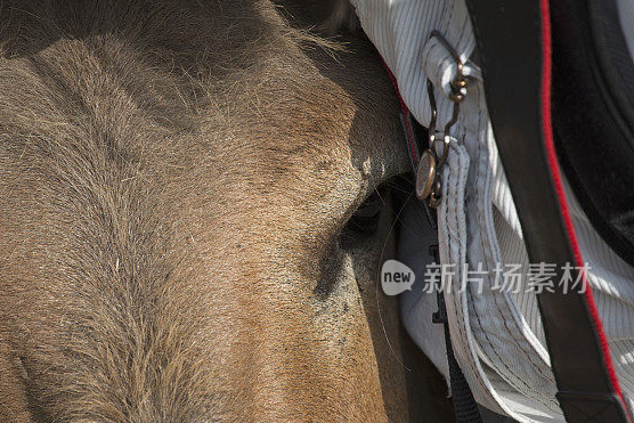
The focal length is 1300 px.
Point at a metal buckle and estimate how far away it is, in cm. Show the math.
Location: (443, 136)
Opposite edges: (429, 206), (456, 51)
Span in pixels = sqrt((456 - 429)^2 + (206 - 51)^2) = 157 px
Physical span ≈ 6.2 cm
Distance from the camera = focal length * physical span / span in pixels = 1300 * 6.2 / 157 = 51.3 cm
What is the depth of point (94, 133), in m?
0.538
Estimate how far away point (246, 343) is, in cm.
52.7
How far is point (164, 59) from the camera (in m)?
0.548
